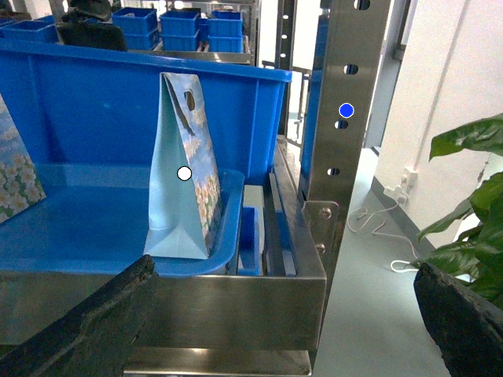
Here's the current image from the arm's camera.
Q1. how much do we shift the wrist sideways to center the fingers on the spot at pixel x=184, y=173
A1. 72 mm to the left

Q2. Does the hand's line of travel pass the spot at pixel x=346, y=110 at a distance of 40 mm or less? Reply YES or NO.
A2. NO

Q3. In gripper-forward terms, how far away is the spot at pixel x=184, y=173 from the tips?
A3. 160 mm

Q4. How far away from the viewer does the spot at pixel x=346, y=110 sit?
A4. 292 mm

